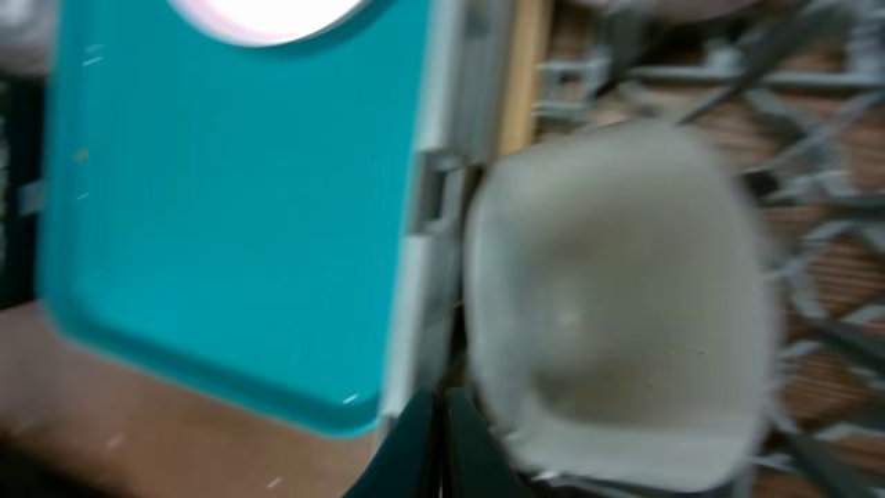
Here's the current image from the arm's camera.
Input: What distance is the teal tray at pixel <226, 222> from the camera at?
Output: approx. 0.300 meters
